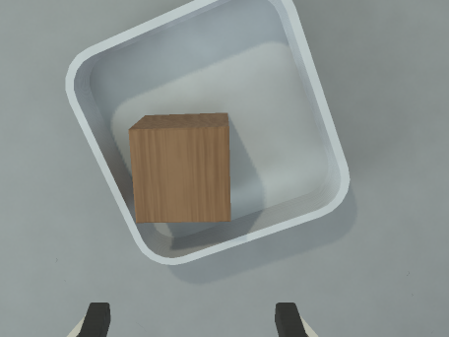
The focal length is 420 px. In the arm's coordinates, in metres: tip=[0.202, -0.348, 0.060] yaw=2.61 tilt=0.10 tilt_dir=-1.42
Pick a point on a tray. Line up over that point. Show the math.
Tray: at (218, 74)
Going straight down, the gripper lands at: (203, 212)
Error right in the image ≈ 0.006 m
Error up in the image ≈ 0.070 m
Image right, in the arm's axes = (cos(yaw), sin(yaw)) = (cos(2.61), sin(2.61)) = (-0.862, 0.507)
Image up, in the arm's axes = (-sin(yaw), cos(yaw)) = (-0.507, -0.862)
Move = error right · image right + error up · image up = 0.006 · (-0.862, 0.507) + 0.070 · (-0.507, -0.862) = (-0.041, -0.057) m
Goal = tip + move = (0.202, -0.348) + (-0.041, -0.057) = (0.161, -0.405) m
Distance to move = √((-0.041)² + (-0.057)²) = 0.070 m
Already lined up (within 0.02 m)? 0.070 ≥ 0.02, so no
